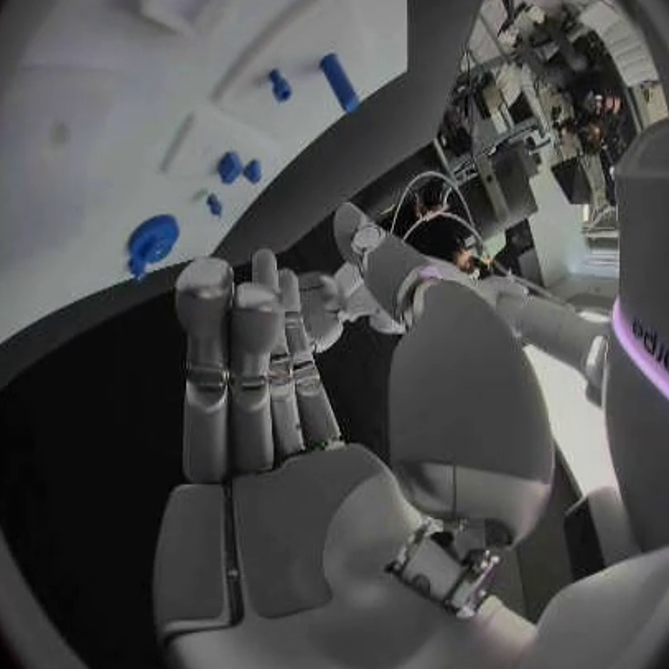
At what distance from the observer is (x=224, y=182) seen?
176 mm

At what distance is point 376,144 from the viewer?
1.238 feet

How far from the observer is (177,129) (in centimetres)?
11.1

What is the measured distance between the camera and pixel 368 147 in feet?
1.22

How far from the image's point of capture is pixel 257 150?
7.89 inches

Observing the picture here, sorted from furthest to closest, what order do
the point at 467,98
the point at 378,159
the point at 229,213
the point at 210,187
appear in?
the point at 467,98, the point at 378,159, the point at 229,213, the point at 210,187

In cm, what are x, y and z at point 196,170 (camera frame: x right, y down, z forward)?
(-13.3, -12.2, 16.4)

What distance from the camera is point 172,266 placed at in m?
0.30

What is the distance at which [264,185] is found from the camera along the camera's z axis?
284 mm

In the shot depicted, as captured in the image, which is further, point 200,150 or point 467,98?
point 467,98

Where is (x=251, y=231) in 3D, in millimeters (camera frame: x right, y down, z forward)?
(-173, -169, 420)

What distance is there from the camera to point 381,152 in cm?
43.4

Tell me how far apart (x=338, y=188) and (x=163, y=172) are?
46.0cm

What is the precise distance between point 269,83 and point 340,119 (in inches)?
5.72

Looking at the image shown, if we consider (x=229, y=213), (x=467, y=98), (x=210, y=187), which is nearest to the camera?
(x=210, y=187)

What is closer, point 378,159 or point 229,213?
point 229,213

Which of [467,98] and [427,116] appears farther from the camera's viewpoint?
[467,98]

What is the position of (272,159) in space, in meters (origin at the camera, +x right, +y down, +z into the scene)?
(-0.079, -0.174, 0.235)

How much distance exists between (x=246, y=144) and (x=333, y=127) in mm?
134

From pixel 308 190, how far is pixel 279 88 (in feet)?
1.05

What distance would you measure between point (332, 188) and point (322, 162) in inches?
6.63

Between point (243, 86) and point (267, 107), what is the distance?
0.04 metres

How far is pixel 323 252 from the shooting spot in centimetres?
199.2
